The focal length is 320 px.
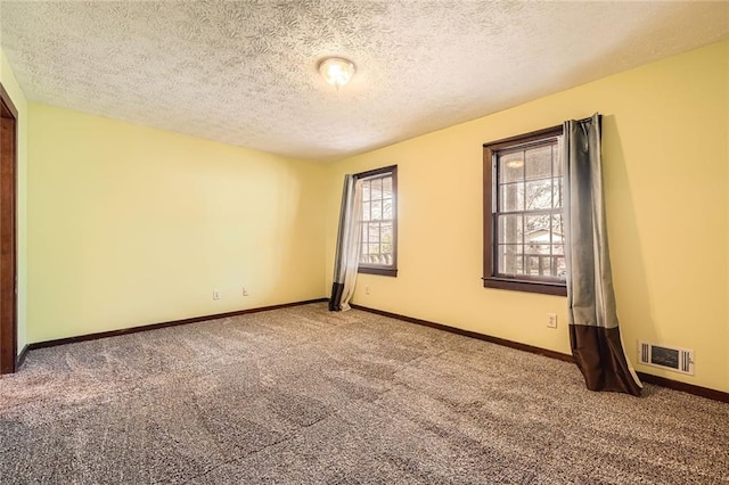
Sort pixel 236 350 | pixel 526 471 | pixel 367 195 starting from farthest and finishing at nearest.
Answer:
1. pixel 367 195
2. pixel 236 350
3. pixel 526 471

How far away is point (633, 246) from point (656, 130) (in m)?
0.87

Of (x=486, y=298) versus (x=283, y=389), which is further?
(x=486, y=298)

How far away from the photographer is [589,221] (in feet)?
8.28

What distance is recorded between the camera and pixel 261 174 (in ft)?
15.4

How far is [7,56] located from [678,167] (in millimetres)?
4825

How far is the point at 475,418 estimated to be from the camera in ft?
6.23

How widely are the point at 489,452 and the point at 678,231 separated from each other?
207 centimetres

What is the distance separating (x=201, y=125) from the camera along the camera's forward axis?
11.9 ft

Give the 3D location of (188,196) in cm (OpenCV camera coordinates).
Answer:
(-221, -58, 400)

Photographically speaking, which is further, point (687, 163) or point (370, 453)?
point (687, 163)

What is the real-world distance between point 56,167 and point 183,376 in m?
2.52

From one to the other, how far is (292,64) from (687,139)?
2.85 m

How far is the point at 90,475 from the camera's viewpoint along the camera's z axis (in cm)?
142

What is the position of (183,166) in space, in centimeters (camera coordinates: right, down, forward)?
(-225, -94, 396)

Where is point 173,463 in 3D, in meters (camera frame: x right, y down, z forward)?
(-0.90, 1.04, 1.50)

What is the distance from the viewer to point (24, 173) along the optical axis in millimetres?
2910

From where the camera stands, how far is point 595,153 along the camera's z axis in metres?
2.51

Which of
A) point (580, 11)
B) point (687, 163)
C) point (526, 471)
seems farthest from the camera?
point (687, 163)

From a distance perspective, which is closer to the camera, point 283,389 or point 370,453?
point 370,453

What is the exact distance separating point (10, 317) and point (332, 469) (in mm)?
2903

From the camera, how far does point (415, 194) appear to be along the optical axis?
13.3ft

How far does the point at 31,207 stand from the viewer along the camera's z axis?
119 inches
